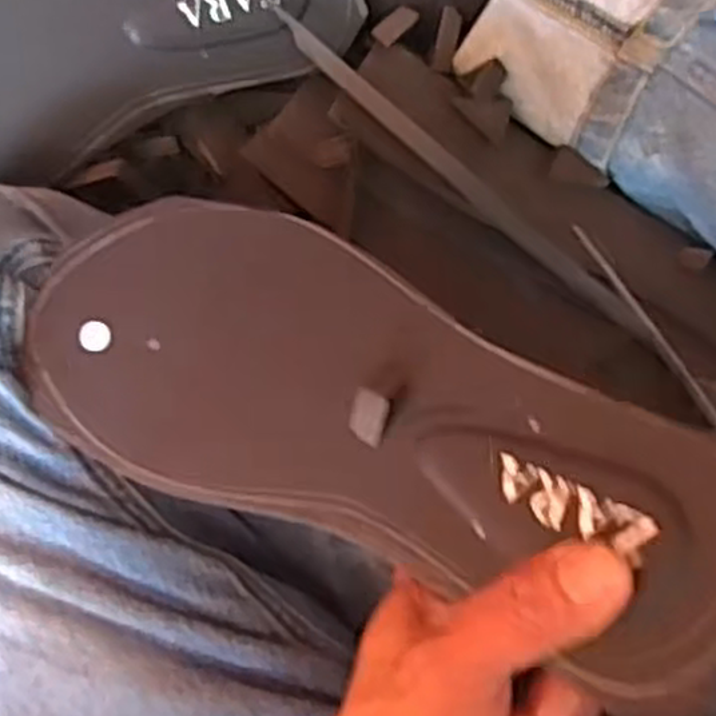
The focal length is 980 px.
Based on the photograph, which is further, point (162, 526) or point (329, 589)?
point (329, 589)

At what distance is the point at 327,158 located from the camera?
432 millimetres

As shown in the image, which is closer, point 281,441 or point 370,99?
point 281,441

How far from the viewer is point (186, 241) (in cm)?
35.6

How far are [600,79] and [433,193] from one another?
83mm

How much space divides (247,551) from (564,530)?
155mm

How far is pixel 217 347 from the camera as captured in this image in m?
0.346

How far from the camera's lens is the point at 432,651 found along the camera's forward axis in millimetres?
290

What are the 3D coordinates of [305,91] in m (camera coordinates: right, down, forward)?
(-0.024, -0.120, 0.431)

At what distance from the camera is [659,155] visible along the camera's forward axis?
421mm

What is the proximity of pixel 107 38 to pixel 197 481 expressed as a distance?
20.5cm

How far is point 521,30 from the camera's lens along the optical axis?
0.417m

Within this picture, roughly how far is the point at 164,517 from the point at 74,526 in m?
0.042

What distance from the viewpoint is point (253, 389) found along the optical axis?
0.339m

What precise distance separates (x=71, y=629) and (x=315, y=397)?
5.19 inches

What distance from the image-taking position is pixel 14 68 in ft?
1.356

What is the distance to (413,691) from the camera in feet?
0.965

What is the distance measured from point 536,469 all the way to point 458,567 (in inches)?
1.47

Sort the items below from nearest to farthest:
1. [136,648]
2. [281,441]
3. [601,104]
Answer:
[281,441] → [136,648] → [601,104]

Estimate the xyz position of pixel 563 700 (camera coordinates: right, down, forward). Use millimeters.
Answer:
(57, 96, 301)

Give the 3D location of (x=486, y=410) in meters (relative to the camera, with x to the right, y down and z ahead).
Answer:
(0.039, 0.015, 0.311)

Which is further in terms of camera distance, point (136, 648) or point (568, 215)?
point (568, 215)

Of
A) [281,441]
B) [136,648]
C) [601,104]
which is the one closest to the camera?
[281,441]
